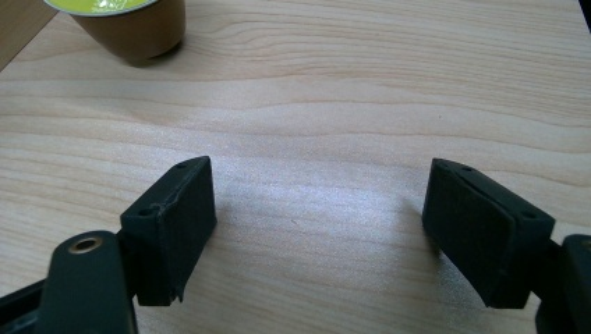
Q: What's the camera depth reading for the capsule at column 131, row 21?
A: 0.106 meters
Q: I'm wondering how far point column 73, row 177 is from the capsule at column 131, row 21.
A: 0.060 meters
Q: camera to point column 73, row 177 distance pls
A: 0.110 meters
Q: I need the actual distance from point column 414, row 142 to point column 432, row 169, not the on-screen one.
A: 0.033 meters
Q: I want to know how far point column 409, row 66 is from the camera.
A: 0.137 meters
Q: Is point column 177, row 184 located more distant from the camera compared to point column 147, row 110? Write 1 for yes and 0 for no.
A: 0
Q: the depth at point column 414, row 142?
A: 0.117 meters
